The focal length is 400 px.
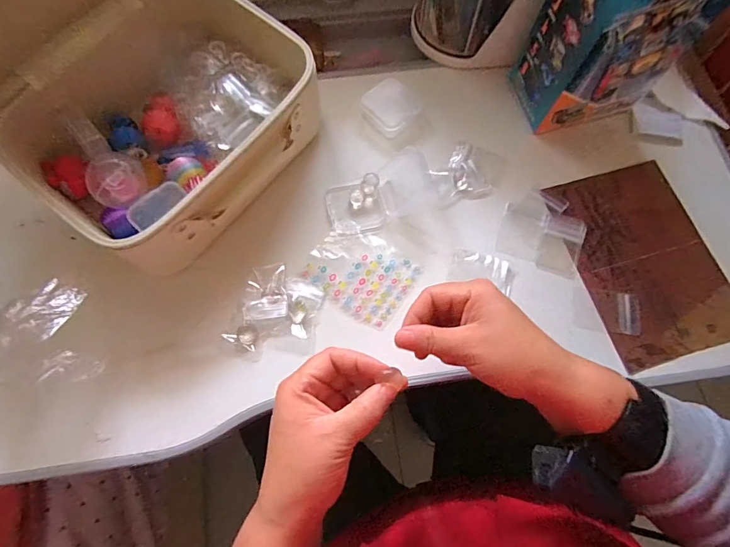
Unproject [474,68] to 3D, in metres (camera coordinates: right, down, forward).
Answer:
(0.126, -0.238, 0.465)

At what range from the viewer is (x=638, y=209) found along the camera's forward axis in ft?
1.36

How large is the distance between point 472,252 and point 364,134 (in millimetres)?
171

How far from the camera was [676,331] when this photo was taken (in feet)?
1.24

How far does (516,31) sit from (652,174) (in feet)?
0.70

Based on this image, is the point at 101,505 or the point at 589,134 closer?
the point at 589,134

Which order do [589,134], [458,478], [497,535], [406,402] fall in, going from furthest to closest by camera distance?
1. [406,402]
2. [458,478]
3. [589,134]
4. [497,535]

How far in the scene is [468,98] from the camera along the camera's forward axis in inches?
17.91

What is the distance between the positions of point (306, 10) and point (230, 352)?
0.42 m

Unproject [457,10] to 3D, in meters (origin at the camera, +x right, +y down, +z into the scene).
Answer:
(0.098, -0.279, 0.426)

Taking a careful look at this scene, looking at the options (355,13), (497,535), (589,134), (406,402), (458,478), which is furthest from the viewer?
(406,402)

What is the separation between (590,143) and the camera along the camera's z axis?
44.0 cm

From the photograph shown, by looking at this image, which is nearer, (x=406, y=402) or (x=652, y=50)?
(x=652, y=50)

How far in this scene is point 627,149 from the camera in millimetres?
436

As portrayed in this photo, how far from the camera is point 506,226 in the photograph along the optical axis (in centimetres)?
40.9

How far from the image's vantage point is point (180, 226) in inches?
13.26

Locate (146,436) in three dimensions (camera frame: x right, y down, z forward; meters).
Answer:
(-0.185, 0.138, 0.340)

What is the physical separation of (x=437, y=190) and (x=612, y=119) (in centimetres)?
22.1

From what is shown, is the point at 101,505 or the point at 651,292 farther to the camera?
the point at 101,505

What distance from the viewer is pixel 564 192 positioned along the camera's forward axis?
420mm

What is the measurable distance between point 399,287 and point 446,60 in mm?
288

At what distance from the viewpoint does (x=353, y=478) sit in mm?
566

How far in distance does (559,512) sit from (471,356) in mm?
175
